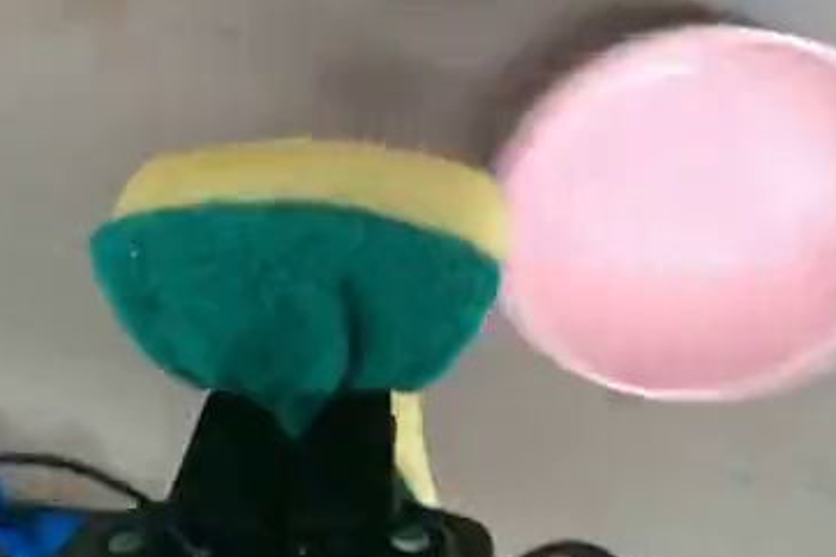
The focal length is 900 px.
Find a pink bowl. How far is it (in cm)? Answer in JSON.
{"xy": [719, 204], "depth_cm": 32.6}
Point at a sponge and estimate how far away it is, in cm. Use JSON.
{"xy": [296, 280], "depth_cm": 13.6}
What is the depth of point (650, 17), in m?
0.31
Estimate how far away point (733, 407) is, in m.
0.38
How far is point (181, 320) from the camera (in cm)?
13.8
